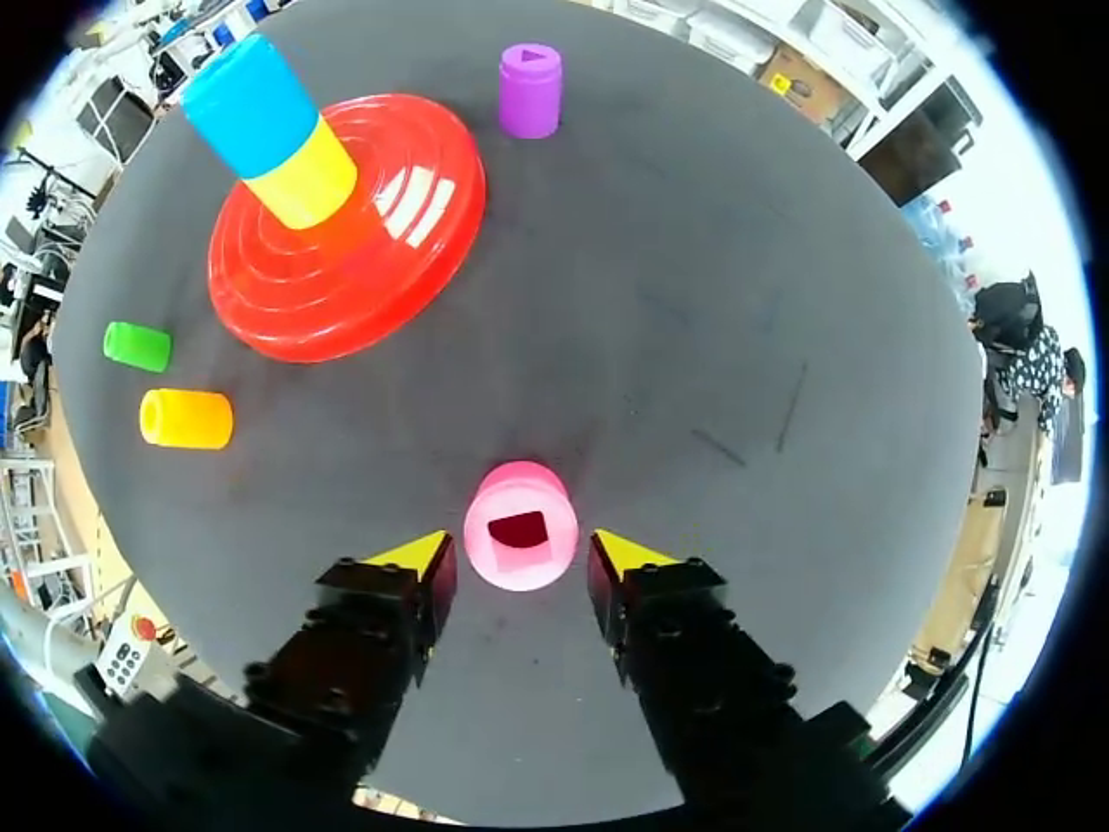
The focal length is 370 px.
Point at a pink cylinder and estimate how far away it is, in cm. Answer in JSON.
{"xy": [522, 520], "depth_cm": 10.3}
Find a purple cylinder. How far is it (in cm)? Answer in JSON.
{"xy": [529, 117], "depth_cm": 15.7}
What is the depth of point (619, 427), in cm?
16.2
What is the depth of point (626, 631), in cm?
7.6
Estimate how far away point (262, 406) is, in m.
0.158
